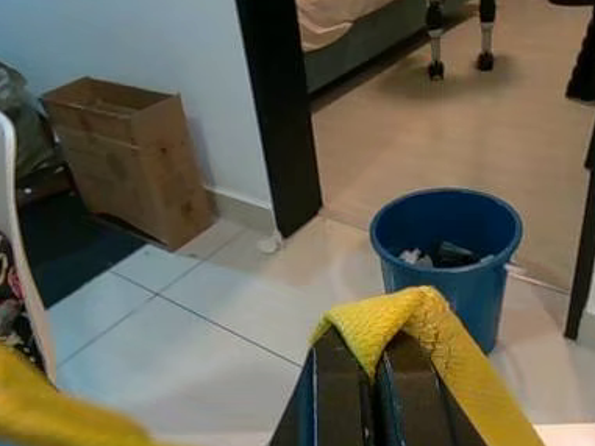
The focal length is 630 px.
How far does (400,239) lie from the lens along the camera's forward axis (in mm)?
1286

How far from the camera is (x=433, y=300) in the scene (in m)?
0.108

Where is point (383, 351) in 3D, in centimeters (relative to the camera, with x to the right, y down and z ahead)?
(1.3, 1.9, 9.3)

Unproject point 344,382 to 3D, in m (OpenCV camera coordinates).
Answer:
(0.006, 0.022, 0.087)

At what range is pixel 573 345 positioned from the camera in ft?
4.032

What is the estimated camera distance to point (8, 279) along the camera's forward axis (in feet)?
2.483

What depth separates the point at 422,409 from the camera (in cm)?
7.9

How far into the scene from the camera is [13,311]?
0.750 meters

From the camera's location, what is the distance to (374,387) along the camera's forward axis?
88 millimetres

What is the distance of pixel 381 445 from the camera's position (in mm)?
77

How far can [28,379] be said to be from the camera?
16.3cm
